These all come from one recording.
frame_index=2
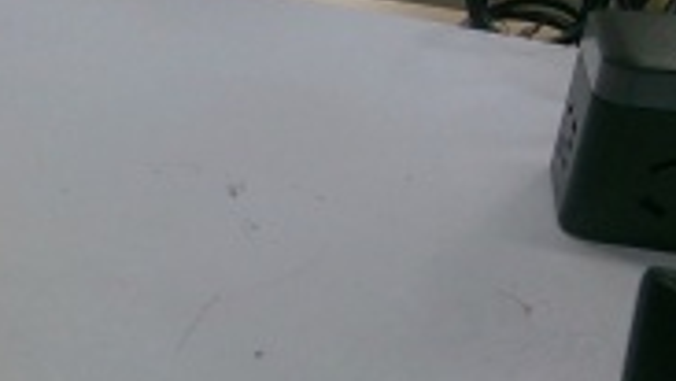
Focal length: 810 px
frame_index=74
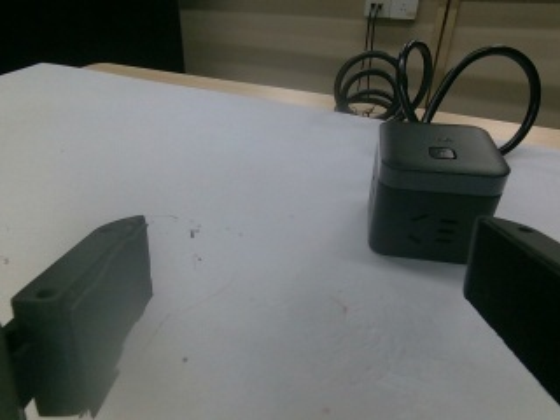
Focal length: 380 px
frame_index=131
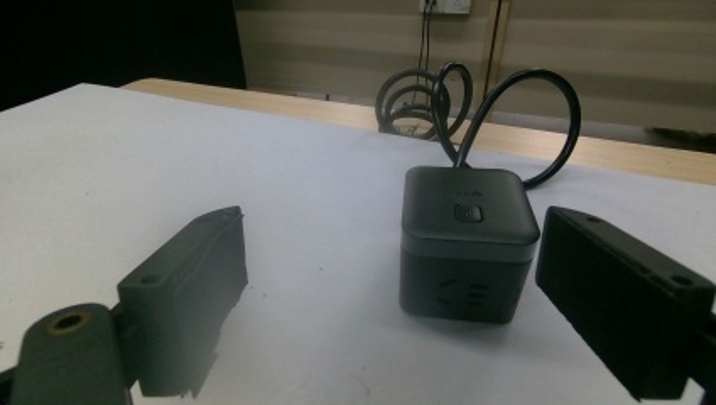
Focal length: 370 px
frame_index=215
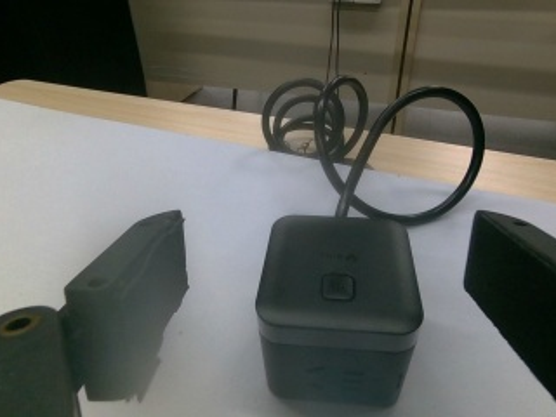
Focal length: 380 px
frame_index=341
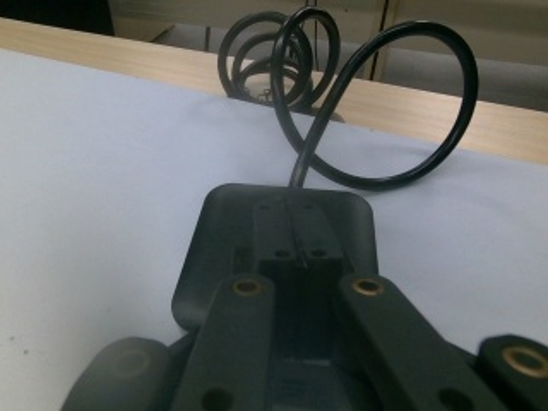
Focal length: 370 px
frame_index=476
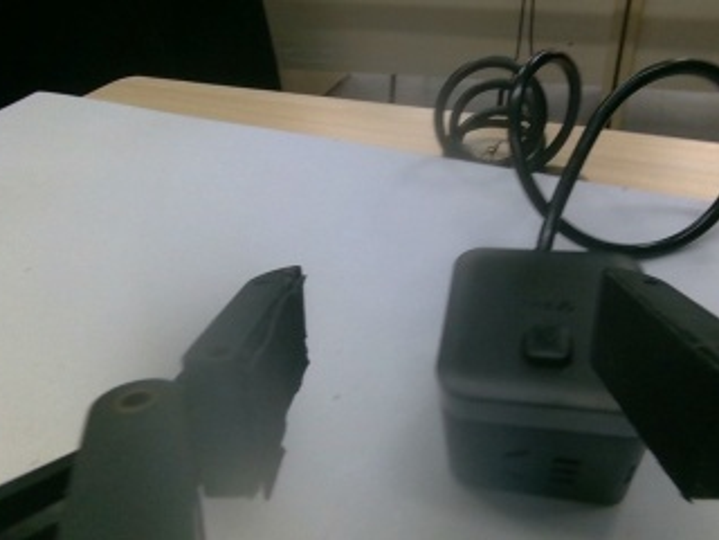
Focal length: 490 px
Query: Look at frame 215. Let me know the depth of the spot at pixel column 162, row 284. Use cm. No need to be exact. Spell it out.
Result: eight centimetres
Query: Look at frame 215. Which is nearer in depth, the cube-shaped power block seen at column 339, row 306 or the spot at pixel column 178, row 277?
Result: the spot at pixel column 178, row 277
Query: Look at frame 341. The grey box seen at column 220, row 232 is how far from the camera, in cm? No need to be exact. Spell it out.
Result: eleven centimetres
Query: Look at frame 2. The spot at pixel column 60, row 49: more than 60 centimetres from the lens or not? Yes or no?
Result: no
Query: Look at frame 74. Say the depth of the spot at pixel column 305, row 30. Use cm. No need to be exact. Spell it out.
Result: one hundred forty centimetres
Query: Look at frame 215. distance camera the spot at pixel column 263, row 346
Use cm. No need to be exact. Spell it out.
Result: fifteen centimetres
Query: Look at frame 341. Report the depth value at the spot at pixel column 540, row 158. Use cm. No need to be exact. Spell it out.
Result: twenty-seven centimetres
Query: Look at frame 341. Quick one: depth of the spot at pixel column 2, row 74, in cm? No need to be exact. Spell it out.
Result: thirty-two centimetres
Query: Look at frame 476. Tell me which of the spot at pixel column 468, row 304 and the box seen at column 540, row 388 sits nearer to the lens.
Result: the box seen at column 540, row 388
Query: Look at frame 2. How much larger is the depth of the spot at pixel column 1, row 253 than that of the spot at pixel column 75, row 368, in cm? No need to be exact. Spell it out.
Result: four centimetres
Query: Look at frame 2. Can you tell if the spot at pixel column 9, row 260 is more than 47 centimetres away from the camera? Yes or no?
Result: no
